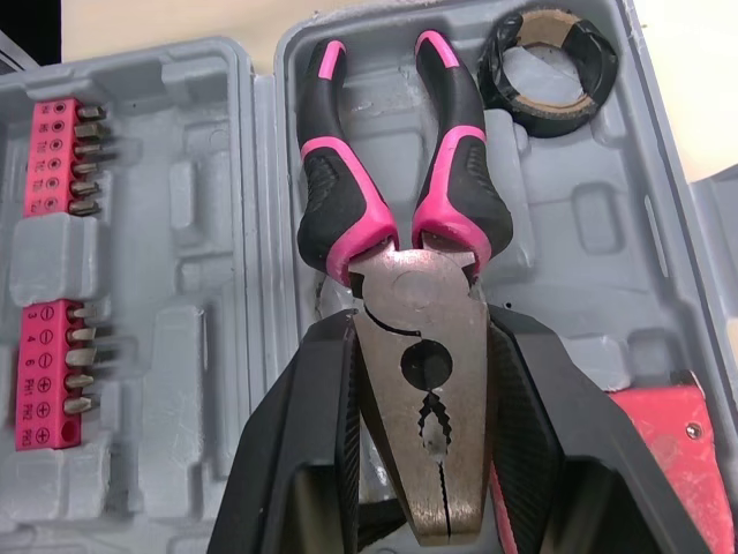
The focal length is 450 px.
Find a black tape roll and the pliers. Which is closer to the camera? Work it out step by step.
Black tape roll: at (555, 28), depth: about 15.5 cm
Pliers: at (421, 328), depth: about 8.3 cm
Depths: 8.3 < 15.5
Closer to the camera: pliers
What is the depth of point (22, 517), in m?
0.136
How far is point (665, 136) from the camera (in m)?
0.137
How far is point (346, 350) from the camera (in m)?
0.076
